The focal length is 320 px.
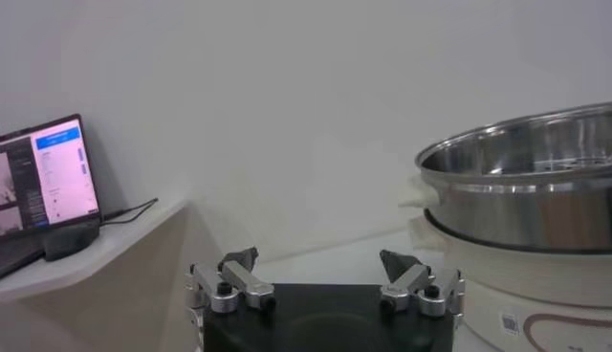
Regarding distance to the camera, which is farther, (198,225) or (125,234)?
(198,225)

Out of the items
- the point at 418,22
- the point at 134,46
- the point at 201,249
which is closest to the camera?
the point at 418,22

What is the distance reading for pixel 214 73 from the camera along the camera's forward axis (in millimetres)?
677

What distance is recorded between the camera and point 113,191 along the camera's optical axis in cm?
75.7

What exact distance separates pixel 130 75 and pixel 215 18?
0.229 metres

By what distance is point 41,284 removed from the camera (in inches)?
16.46

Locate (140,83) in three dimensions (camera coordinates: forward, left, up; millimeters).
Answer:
(692, 371, 207)

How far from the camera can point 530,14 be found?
600 millimetres

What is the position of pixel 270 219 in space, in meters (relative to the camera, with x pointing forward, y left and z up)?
(0.745, 0.088, -0.100)

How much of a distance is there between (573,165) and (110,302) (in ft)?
3.414

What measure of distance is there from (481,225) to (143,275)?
31.32 inches

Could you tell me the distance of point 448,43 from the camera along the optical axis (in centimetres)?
63.0

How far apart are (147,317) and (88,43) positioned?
2.235 feet

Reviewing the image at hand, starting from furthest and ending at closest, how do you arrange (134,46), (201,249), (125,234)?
(201,249), (134,46), (125,234)

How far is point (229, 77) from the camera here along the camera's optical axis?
2.221ft

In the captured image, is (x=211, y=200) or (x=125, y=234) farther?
(x=211, y=200)

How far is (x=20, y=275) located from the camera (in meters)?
0.474

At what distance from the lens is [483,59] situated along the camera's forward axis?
630 mm

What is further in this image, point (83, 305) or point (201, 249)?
point (83, 305)

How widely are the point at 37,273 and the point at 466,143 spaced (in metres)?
0.680

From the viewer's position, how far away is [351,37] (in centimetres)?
64.3

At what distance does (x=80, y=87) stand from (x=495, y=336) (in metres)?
0.894

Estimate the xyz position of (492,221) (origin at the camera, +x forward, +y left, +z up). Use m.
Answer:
(0.304, -0.181, -0.043)
